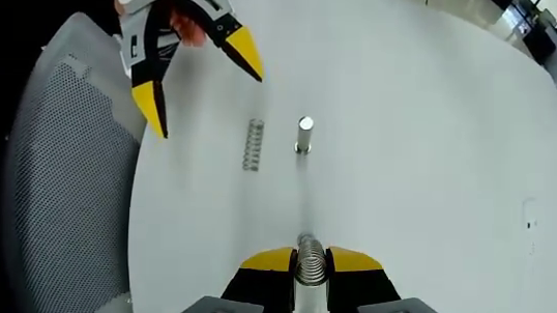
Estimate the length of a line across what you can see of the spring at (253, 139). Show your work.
Real size ≈ 5.5 cm
Endpoints: (249, 170), (256, 119)
Size in the image = √((256 - 249)² + (170 - 119)²) = 51 px
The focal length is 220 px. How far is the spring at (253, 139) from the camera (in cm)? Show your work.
Distance from the camera = focal length · real size / size in the image = 220 · 5.5 / 51 = 23.7 cm
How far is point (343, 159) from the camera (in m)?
0.22
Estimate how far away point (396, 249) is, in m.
0.19
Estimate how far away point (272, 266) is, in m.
0.09
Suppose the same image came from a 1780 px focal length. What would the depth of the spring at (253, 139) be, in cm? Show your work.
Distance from the camera = focal length · real size / size in the image = 1780 · 5.5 / 51 = 192.0 cm
